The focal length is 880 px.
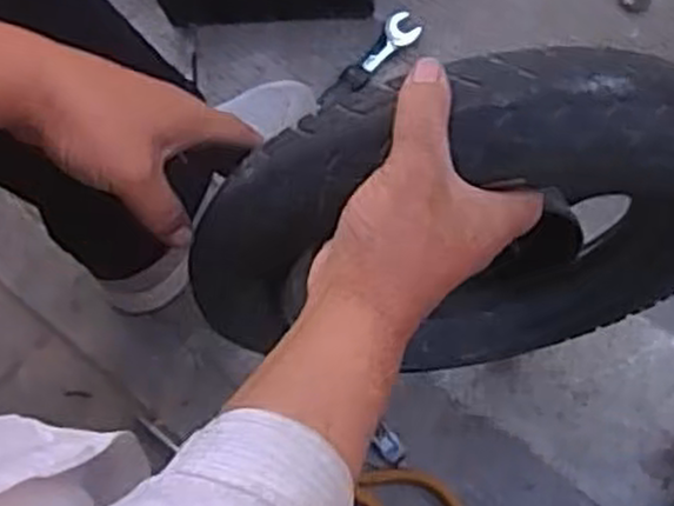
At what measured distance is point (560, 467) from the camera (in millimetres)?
695

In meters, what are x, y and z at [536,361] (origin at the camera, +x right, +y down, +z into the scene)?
(0.168, 0.091, 0.727)

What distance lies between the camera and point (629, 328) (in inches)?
28.34

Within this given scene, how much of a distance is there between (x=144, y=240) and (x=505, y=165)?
1.310 ft

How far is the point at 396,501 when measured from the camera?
2.311 feet

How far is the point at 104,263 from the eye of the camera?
0.737m

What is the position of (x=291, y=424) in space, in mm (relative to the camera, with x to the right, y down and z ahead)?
(-16, 62, 327)

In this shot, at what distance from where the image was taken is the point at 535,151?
1.309 feet

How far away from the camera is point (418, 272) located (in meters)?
0.369

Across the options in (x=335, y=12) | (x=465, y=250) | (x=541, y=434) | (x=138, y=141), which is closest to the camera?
(x=465, y=250)

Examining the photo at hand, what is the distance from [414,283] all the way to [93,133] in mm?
172

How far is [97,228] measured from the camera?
28.50 inches

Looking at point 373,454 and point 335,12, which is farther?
point 335,12

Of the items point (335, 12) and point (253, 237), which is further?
point (335, 12)

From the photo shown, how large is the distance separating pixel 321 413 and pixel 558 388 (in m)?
0.433

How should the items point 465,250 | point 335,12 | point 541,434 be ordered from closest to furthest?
1. point 465,250
2. point 541,434
3. point 335,12

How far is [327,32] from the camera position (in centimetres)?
88.6

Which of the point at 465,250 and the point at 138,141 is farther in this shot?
the point at 138,141

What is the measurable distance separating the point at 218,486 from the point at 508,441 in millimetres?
441

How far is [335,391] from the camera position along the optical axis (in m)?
0.337

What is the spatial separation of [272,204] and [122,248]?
0.318 meters

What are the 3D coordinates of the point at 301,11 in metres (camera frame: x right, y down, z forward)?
(-0.034, -0.240, 0.877)

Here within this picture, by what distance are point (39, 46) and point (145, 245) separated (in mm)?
317
